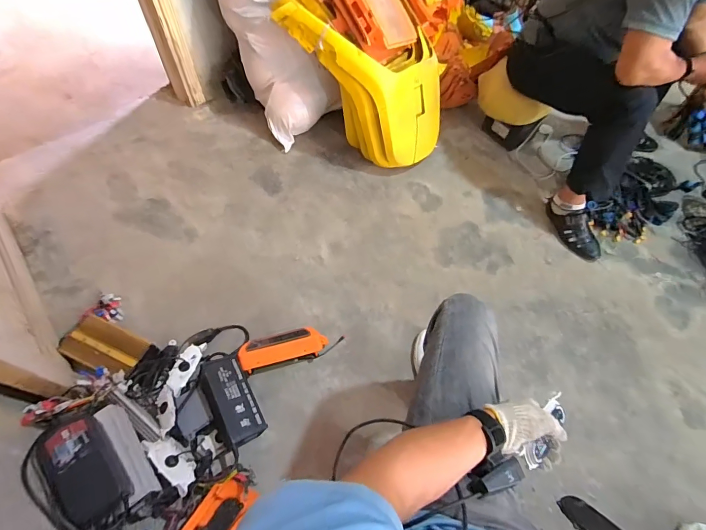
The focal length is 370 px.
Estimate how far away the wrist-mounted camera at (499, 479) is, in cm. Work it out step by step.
Endpoints: (466, 487), (522, 467)
Real span ≈ 7.8 cm
Span in the image = √((522 − 466)² + (487 − 467)²) = 59 px
Distance = focal length × real span / span in the image = 370 × 7.8 / 59 = 48.9 cm
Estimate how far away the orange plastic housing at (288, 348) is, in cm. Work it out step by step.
Endpoints: (238, 361), (324, 336)
Real span ≈ 26.2 cm
Span in the image = √((324 − 238)² + (361 − 336)²) = 90 px
Distance = focal length × real span / span in the image = 370 × 26.2 / 90 = 107.7 cm
